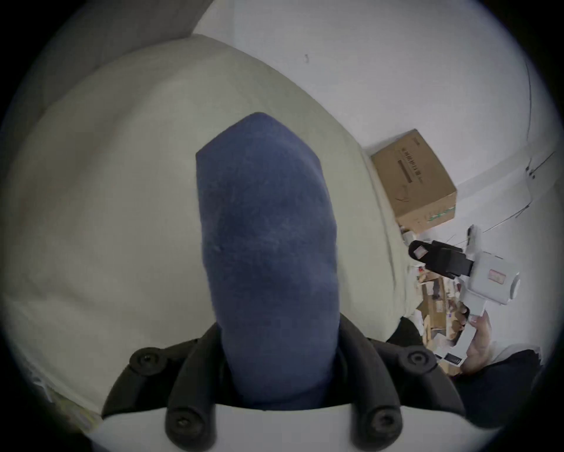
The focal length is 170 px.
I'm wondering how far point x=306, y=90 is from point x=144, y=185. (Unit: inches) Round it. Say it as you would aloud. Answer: forty inches
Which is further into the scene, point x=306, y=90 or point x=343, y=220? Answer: point x=306, y=90
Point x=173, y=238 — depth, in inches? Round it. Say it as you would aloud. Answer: six inches
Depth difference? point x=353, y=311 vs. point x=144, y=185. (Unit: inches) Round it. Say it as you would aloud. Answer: six inches
